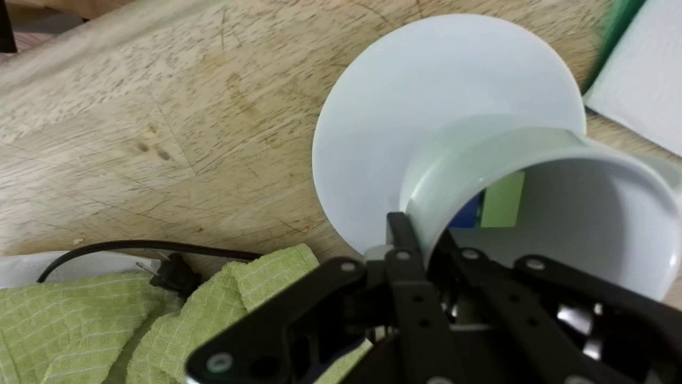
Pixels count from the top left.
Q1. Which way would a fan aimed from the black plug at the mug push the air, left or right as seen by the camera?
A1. right

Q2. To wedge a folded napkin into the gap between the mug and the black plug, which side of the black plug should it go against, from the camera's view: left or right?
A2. right

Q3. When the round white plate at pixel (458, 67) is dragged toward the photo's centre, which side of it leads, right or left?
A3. left

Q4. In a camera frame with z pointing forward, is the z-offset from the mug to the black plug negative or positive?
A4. positive

